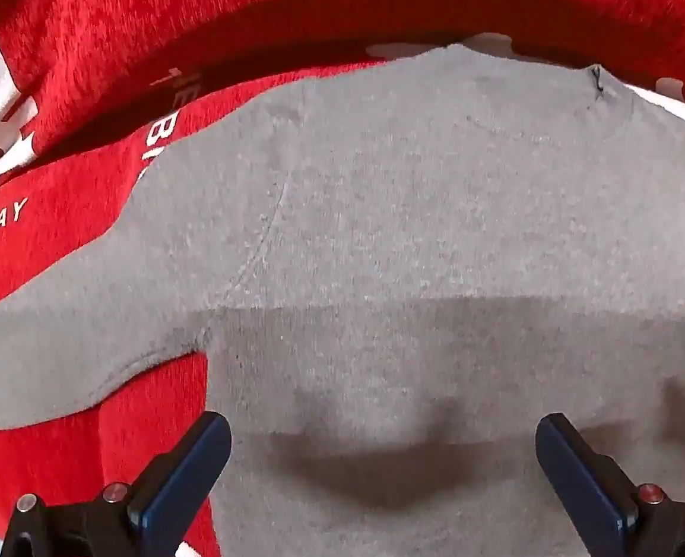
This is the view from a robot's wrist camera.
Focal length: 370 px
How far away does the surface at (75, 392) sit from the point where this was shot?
250 millimetres.
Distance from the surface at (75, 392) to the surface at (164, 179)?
About 201 millimetres apart.
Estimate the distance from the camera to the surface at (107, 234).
That's 281 millimetres.
